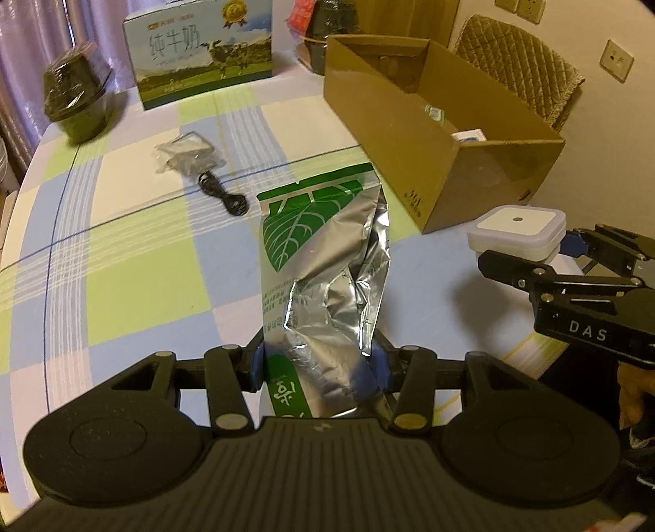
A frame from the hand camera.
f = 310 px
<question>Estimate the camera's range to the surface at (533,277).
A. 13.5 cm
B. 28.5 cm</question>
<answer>A</answer>
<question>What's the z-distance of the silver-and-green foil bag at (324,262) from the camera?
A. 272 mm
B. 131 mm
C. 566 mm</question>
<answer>B</answer>
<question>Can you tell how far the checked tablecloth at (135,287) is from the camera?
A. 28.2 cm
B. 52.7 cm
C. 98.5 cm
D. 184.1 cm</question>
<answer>A</answer>
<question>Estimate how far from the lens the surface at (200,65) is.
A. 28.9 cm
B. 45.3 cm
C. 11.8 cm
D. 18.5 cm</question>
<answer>B</answer>
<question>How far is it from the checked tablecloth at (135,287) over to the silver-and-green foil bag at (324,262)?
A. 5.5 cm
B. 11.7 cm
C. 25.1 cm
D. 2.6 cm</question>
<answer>C</answer>
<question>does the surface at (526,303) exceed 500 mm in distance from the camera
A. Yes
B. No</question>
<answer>B</answer>
